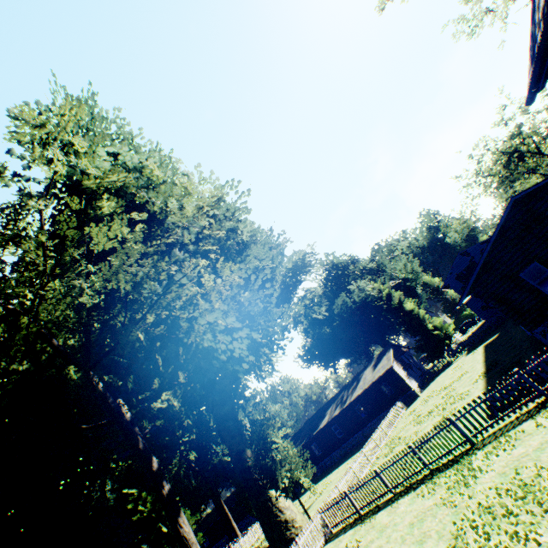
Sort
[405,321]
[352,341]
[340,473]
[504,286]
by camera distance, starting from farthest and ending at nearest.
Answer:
[352,341] > [405,321] > [340,473] > [504,286]

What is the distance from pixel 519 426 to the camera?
34.4ft

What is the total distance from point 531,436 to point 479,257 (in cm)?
4239

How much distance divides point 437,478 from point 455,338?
4333 cm

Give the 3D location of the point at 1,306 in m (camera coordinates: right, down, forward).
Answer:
(-7.87, 0.95, 7.91)

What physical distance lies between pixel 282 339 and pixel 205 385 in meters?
6.88

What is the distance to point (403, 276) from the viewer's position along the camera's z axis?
55.0 m

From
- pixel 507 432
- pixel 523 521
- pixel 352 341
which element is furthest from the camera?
pixel 352 341

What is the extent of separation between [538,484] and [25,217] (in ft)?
55.4

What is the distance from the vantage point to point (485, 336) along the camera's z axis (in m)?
34.0

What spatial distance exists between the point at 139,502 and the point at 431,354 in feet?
155

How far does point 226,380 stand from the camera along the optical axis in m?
27.9

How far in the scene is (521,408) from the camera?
11.3m

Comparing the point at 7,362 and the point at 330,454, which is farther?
the point at 330,454

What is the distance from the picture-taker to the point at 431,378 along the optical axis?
121ft

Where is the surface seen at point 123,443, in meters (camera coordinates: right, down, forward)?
(-7.17, 8.11, 13.08)

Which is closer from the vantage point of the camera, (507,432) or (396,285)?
(507,432)

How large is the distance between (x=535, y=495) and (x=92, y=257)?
51.5ft

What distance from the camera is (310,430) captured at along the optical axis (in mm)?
41938

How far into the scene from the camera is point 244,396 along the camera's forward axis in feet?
125

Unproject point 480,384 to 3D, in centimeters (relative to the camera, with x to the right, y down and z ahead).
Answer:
(1417, 754, 1878)

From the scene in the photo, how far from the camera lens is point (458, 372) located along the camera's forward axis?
27.5m

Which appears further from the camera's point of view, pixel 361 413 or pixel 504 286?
pixel 361 413
